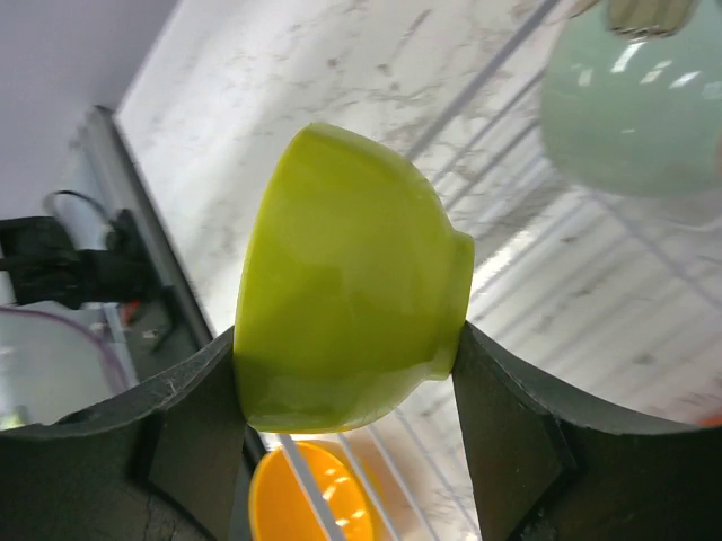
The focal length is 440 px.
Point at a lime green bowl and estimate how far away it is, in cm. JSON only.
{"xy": [344, 283], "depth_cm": 11.1}
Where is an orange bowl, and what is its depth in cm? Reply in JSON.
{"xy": [280, 498], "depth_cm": 34.7}
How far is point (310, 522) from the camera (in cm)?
34.8
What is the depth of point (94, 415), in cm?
7.5
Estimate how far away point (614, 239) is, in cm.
26.7
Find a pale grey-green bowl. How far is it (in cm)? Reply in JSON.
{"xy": [632, 102], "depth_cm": 16.7}
